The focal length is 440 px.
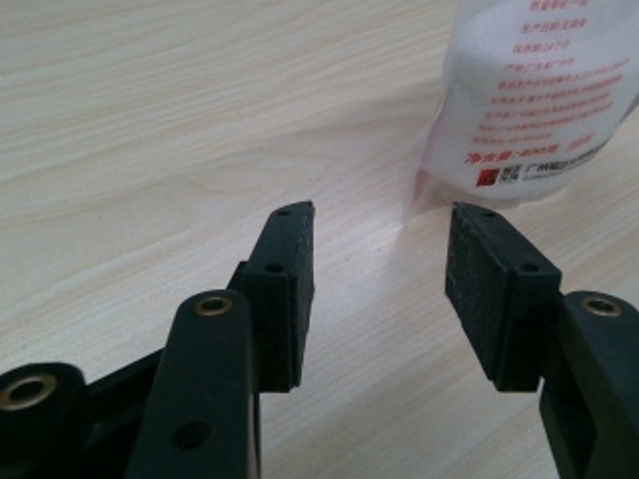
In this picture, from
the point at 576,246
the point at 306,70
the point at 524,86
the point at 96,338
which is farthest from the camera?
the point at 306,70

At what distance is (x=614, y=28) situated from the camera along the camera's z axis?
12.1 cm

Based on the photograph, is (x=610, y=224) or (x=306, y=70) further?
(x=306, y=70)

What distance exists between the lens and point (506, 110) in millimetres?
135

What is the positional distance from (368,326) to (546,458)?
0.228 feet

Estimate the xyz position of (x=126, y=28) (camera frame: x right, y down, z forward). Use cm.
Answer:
(-11.1, -12.2, 26.0)

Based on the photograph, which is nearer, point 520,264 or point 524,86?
point 520,264

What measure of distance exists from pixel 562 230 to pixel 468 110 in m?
0.083

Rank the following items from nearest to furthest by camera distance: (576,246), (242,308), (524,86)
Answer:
1. (242,308)
2. (524,86)
3. (576,246)

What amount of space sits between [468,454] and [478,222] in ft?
0.256

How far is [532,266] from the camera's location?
79mm

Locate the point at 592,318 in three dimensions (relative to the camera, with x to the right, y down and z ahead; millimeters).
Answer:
(45, 13, 68)

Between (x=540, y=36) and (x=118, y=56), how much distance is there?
21.6cm

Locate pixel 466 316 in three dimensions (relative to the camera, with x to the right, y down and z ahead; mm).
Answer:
(34, 18, 99)

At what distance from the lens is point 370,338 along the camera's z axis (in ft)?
0.499

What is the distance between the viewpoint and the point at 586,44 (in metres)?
0.122

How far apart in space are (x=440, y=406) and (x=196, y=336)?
10.0 cm

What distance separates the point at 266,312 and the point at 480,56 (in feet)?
0.312

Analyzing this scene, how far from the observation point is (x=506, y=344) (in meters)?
0.081

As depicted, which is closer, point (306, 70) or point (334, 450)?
point (334, 450)

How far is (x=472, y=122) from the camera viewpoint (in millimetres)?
139

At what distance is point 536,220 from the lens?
0.601ft

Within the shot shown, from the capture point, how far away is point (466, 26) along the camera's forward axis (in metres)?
0.118
